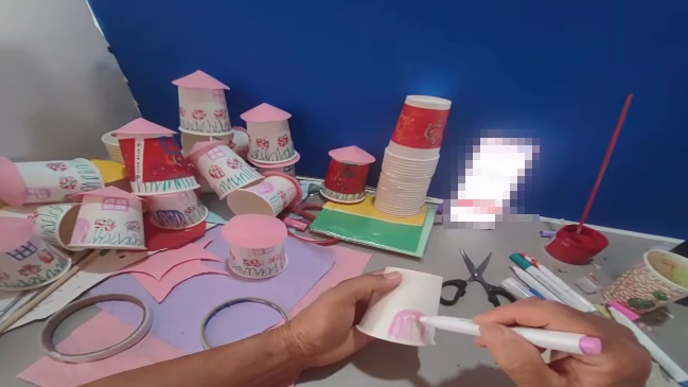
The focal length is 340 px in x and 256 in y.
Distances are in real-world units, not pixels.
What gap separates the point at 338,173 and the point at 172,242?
247 millimetres

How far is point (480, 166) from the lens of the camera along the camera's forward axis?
1.647ft

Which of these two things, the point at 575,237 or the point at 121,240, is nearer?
the point at 121,240

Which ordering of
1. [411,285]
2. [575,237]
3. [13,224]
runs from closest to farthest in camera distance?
[411,285] < [13,224] < [575,237]

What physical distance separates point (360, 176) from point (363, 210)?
6.5 centimetres

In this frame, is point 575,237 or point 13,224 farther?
point 575,237

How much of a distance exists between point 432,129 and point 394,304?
0.287m

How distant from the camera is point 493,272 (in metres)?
0.411

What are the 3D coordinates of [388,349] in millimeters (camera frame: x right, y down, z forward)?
(44, 203, 300)

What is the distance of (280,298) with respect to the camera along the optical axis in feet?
1.113

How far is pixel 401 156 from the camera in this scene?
45.2cm

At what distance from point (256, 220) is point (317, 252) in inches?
3.80

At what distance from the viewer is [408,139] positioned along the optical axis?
1.432ft

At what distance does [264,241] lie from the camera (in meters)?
0.344

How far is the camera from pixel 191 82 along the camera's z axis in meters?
0.449

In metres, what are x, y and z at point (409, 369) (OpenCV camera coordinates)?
(0.062, 0.219, 0.282)

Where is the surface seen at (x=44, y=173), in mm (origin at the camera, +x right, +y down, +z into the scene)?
(-302, -24, 359)

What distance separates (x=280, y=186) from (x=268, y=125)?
0.339 feet

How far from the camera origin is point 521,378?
16.1cm

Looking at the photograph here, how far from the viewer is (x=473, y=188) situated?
490 millimetres

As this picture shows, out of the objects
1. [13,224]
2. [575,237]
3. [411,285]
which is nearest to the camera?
[411,285]

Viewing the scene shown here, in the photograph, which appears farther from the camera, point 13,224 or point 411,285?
point 13,224

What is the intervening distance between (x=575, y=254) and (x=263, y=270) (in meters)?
0.413
